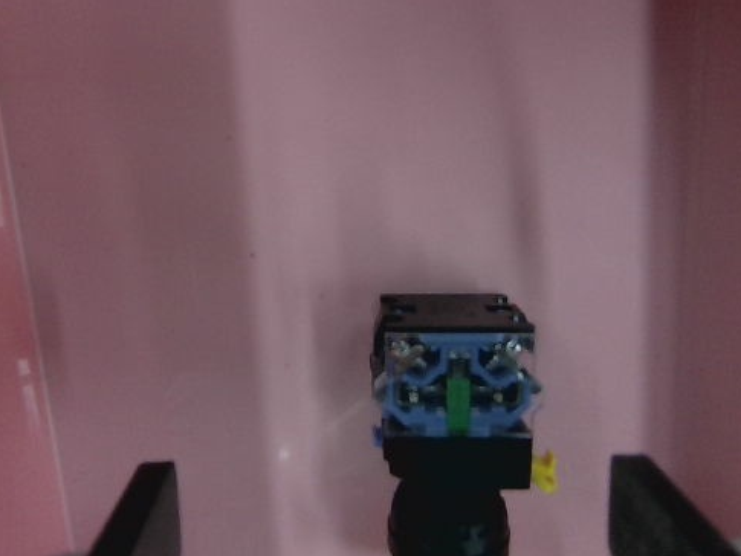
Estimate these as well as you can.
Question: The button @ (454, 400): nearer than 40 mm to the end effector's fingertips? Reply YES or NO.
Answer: YES.

